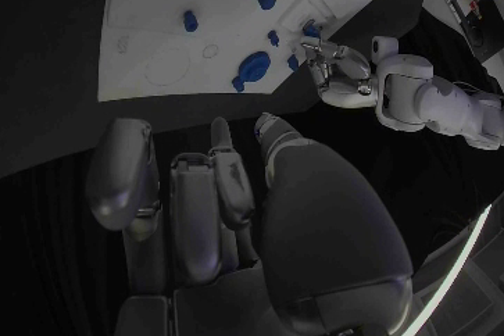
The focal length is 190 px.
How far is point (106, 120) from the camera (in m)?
0.224
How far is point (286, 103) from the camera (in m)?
0.632
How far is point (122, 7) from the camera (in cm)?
10.8
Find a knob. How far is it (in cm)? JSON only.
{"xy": [250, 72], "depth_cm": 31.6}
